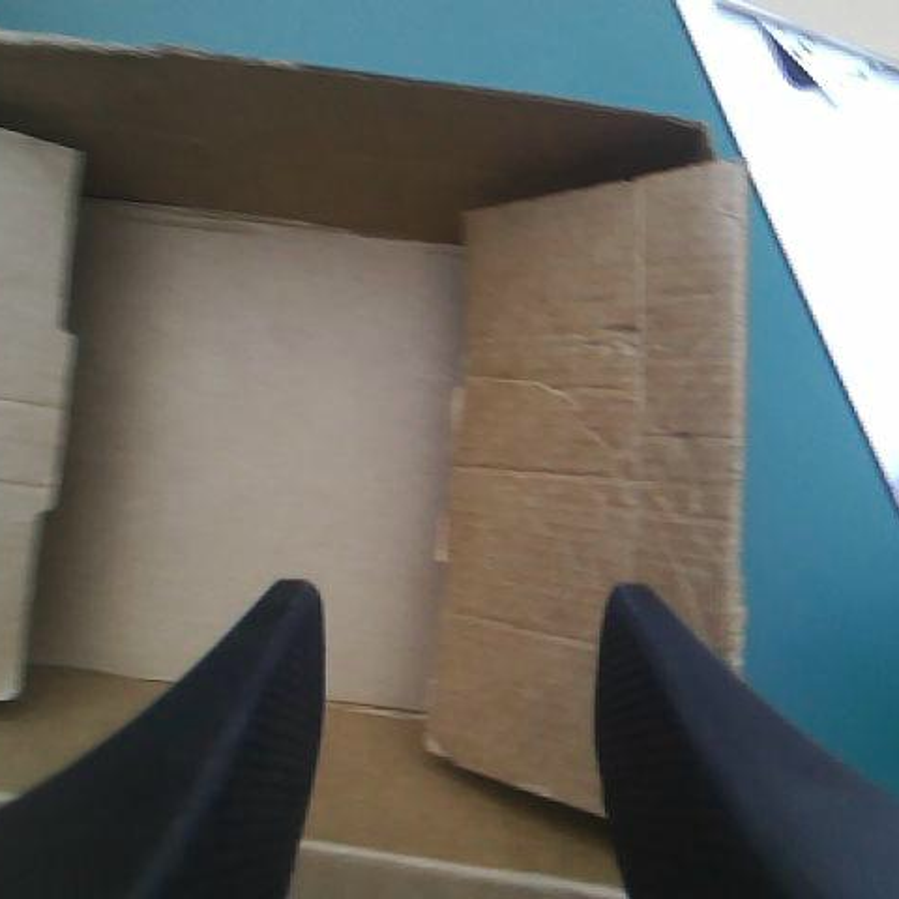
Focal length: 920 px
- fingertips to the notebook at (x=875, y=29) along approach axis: 360 millimeters.
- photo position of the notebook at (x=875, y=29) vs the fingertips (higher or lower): Higher.
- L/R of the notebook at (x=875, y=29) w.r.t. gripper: Right.
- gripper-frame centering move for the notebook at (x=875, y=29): 192 millimeters right, 84 millimeters up.
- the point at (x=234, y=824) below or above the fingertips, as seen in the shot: Below.
